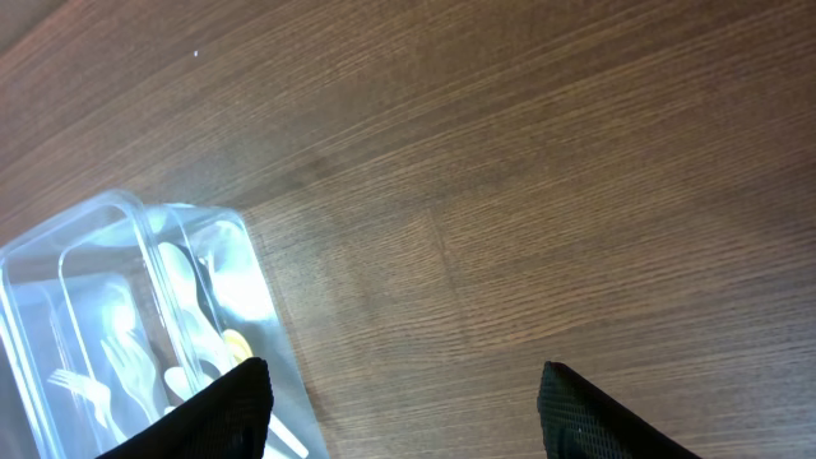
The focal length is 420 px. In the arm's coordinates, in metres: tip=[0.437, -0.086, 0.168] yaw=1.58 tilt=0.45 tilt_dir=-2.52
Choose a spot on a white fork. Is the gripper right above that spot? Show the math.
White fork: at (78, 383)
Going straight down, the gripper lands at: (479, 264)
Offset right in the image: about -0.369 m
Offset up in the image: about -0.131 m
Image right, in the arm's axes = (cos(yaw), sin(yaw)) = (cos(1.58), sin(1.58)) = (-0.009, 1.000)
Image up, in the arm's axes = (-sin(yaw), cos(yaw)) = (-1.000, -0.009)
Move = offset right * image right + offset up * image up = -0.369 * (-0.009, 1.000) + (-0.131) * (-1.000, -0.009) = (0.134, -0.368) m
New position = tip + move = (0.437, -0.086) + (0.134, -0.368) = (0.571, -0.454) m
Length of the move = sqrt(0.134^2 + (-0.368)^2) = 0.392 m
Lined up (within 0.02 m)? 0.392 >= 0.02, so no
